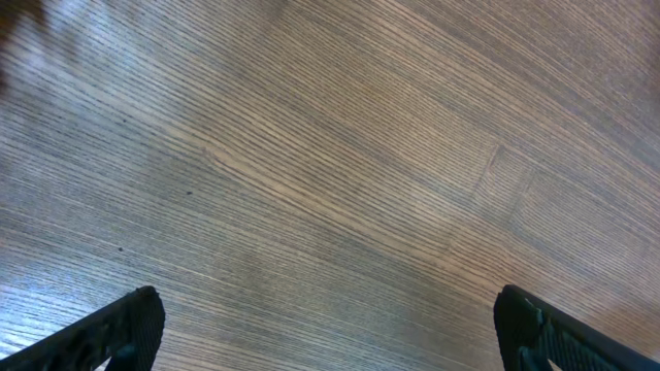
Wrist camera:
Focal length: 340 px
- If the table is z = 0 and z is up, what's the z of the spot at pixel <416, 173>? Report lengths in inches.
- 0.0 inches
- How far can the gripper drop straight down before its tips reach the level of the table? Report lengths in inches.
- 4.2 inches
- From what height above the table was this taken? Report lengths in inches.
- 7.7 inches
